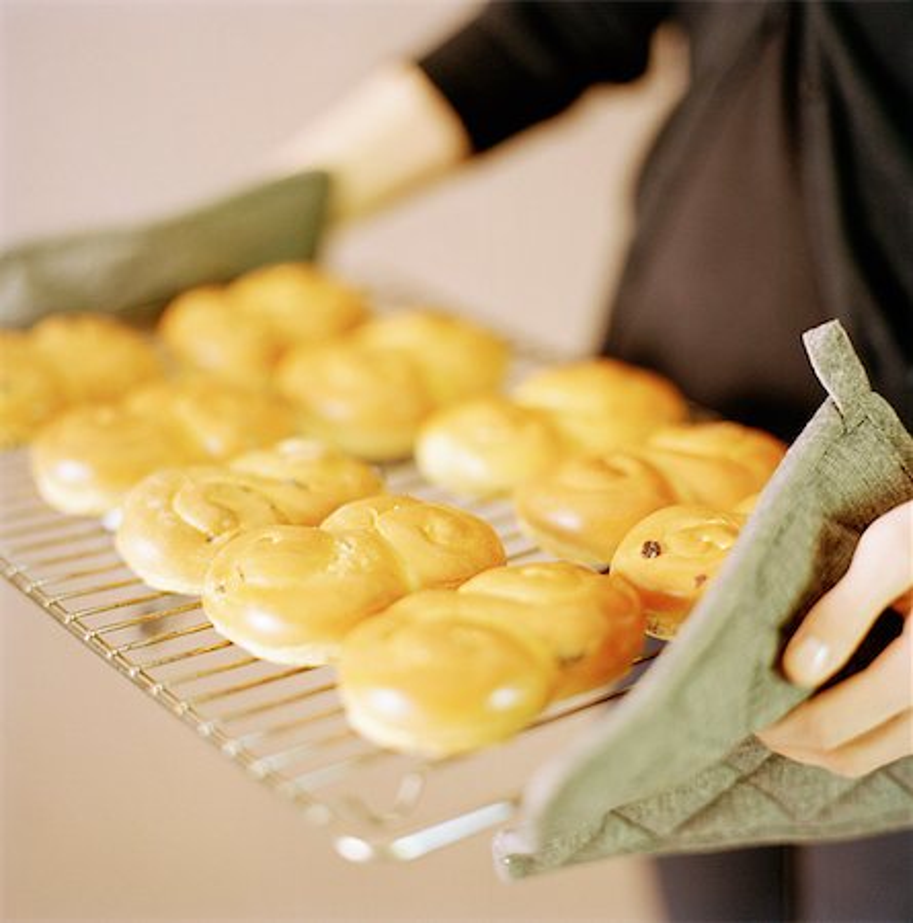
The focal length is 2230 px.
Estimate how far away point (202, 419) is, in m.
0.958
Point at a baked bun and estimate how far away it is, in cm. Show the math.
Position in the image: (485, 657)
Opposite edges: (343, 702), (639, 606)
Size in pixels = √((639 - 343)² + (702 - 606)²) = 311 px
Actual size ≈ 10.2 cm
Depth = focal length × actual size / size in pixels = 2230 × 10.2 / 311 = 73.1 cm
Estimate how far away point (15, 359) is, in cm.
100.6
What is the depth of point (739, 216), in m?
1.003
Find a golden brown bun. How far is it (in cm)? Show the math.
Position in the image: (337, 573)
Opposite edges: (208, 614), (487, 526)
Size in pixels = √((487 - 208)² + (614 - 526)²) = 293 px
Actual size ≈ 10.4 cm
Depth = focal length × actual size / size in pixels = 2230 × 10.4 / 293 = 79.2 cm
